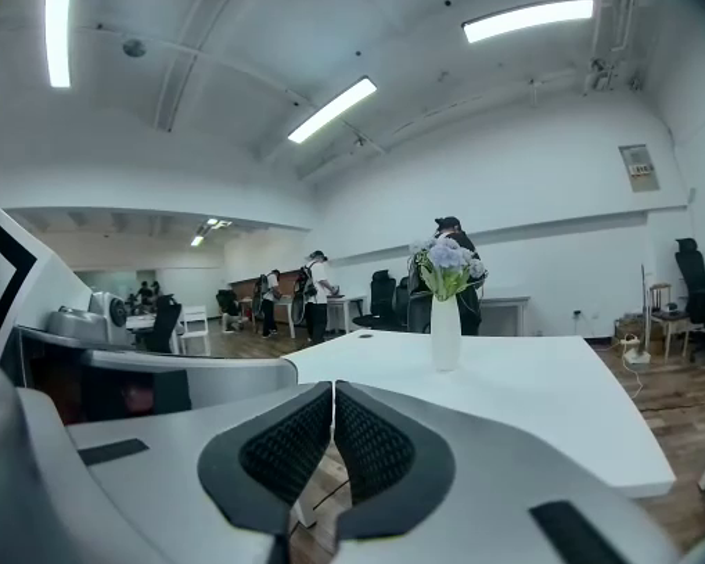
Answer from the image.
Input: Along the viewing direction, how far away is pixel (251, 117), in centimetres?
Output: approximately 225.7 cm
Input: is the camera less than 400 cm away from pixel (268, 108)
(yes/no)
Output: yes
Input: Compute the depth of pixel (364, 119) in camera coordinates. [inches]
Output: approximately 99.1 in
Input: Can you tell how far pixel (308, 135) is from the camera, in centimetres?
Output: approximately 215.2 cm
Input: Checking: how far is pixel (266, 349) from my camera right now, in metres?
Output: approximately 3.293 m
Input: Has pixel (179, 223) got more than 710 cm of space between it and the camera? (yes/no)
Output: no
